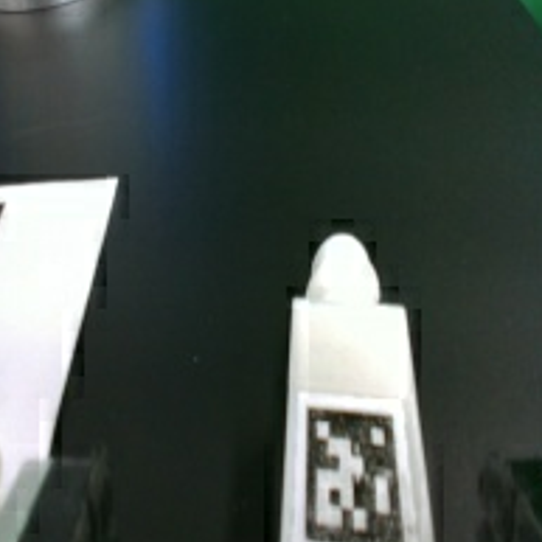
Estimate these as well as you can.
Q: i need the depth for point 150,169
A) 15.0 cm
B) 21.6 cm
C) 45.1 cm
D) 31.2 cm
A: B
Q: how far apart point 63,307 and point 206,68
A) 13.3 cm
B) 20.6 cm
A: A
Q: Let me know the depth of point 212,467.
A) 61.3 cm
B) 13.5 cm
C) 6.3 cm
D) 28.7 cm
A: B
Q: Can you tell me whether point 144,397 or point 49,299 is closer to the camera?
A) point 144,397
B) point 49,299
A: A
